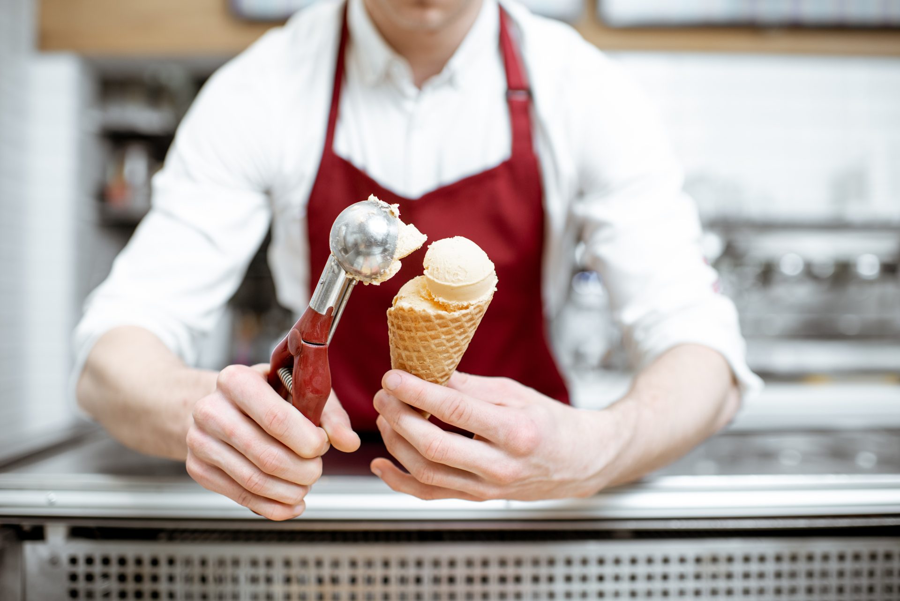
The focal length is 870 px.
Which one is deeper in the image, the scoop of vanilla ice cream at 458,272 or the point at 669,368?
The point at 669,368.

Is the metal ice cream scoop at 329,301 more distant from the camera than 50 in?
Nope.

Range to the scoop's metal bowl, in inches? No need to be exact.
19 in.

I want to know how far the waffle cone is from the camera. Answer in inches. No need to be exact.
22 in.

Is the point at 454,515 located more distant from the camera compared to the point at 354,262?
Yep.

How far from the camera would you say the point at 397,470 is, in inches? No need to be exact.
24 in.

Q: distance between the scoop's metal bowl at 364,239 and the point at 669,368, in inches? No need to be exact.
16 in.

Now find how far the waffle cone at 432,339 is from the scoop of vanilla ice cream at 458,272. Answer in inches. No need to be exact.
2 in.

